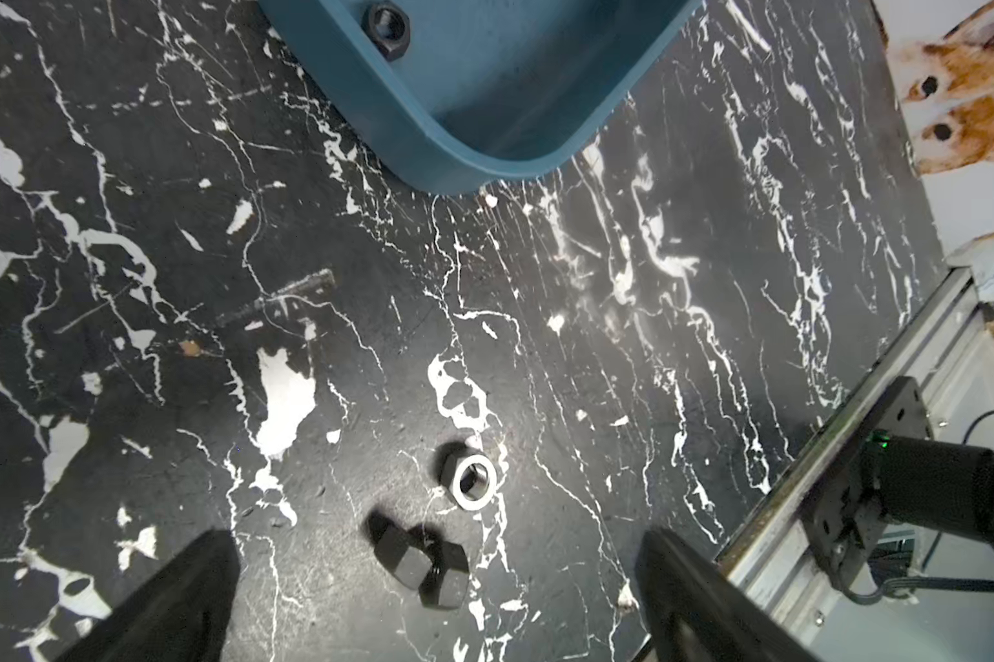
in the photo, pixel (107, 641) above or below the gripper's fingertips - below
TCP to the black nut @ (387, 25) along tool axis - 17.8 centimetres
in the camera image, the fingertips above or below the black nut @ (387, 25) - below
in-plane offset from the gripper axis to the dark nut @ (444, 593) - 0.1 centimetres to the right and 9.2 centimetres down
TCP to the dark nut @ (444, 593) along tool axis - 4.8 centimetres
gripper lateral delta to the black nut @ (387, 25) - 2.5 centimetres to the left
